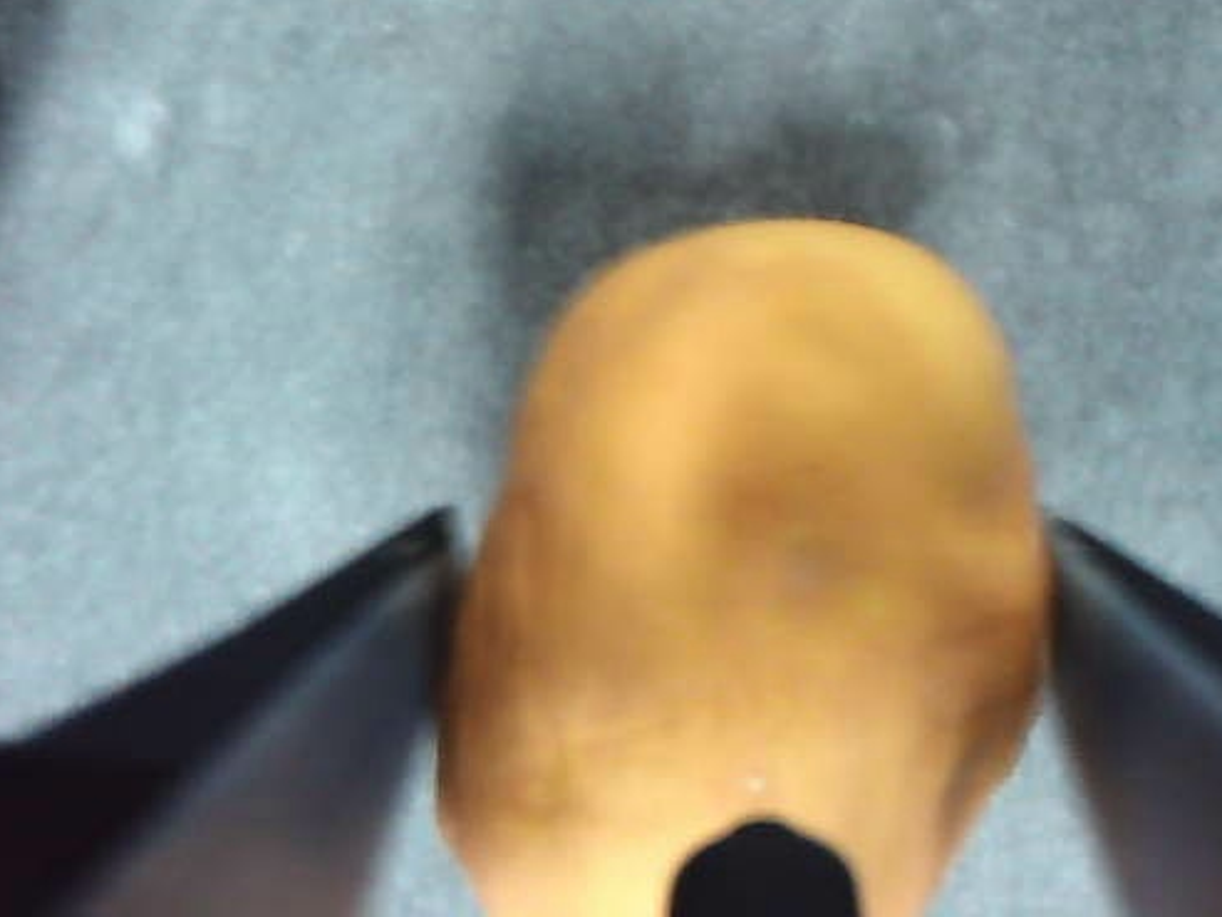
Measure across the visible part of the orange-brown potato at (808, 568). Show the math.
Real span ~ 5.6 cm
Endpoints: (472, 568), (1047, 568)
Span in pixels = 1047 - 472 = 575 px
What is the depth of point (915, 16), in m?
0.147
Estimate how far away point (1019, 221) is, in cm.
15.0
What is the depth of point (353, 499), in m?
0.160
